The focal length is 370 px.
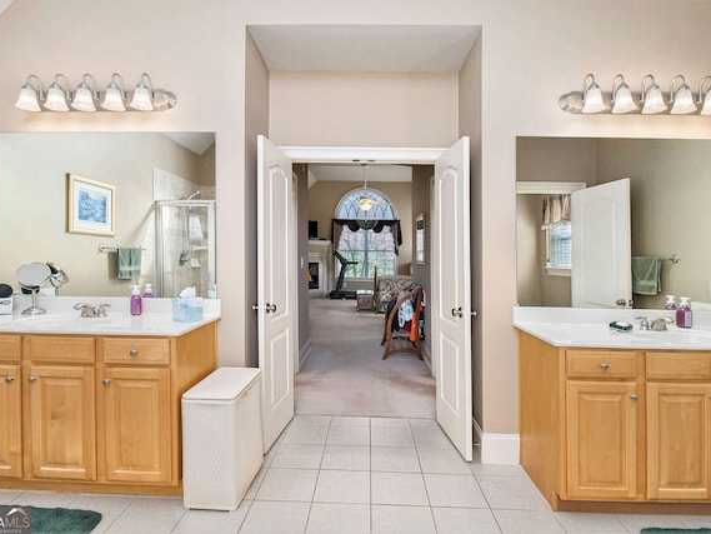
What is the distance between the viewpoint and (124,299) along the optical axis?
2438 mm

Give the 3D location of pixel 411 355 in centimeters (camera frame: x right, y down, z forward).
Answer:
(75, 119, 491)

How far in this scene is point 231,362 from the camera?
94.6 inches

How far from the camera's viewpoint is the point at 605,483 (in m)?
1.82

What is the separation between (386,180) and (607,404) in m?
9.73

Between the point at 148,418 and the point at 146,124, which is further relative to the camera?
the point at 146,124

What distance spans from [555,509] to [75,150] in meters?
3.59

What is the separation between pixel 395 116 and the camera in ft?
9.50

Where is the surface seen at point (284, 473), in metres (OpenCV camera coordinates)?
(-0.43, 1.24, 2.19)

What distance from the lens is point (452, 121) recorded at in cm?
290

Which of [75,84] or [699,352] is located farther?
[75,84]

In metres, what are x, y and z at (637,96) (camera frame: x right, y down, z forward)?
(1.81, -1.09, 2.37)

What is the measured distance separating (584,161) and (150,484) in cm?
318

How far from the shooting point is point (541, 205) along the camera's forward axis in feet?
7.90

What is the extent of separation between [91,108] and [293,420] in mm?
2607

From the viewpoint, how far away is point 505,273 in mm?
2401

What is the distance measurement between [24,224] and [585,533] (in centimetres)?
371

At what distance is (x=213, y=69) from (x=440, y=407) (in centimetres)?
290

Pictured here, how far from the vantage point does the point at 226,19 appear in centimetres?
241

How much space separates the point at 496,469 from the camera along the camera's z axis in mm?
2288
